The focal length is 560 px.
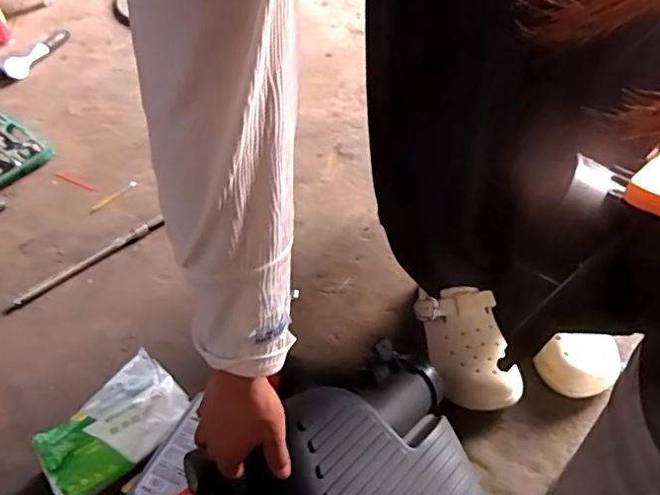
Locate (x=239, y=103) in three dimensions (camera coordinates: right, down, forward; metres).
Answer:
(-0.045, -0.071, 0.282)

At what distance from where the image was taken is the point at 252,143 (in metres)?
0.30

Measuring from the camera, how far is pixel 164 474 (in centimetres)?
65.4

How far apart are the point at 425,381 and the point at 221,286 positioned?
367mm

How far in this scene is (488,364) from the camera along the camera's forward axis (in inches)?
28.09

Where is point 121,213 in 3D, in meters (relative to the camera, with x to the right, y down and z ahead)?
(-0.396, -0.063, 1.075)

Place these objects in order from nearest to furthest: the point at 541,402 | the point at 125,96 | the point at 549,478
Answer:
the point at 549,478 < the point at 541,402 < the point at 125,96

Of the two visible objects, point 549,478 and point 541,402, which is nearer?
point 549,478

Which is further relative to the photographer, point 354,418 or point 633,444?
point 354,418

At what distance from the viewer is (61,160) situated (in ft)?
3.98

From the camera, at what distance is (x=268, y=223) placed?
0.35m

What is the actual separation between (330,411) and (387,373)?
0.11 meters

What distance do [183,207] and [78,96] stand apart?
3.933ft

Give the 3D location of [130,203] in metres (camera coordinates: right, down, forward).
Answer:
(-0.382, -0.082, 1.084)

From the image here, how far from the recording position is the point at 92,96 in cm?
135.7

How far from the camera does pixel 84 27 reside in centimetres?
159.5

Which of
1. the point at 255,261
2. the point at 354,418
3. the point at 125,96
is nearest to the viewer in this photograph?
the point at 255,261

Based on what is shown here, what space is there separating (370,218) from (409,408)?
0.46 metres

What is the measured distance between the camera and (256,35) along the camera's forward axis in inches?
10.37

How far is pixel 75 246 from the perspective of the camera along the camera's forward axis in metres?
1.03

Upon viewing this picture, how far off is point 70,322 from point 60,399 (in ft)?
0.47

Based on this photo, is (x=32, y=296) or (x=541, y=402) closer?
(x=541, y=402)
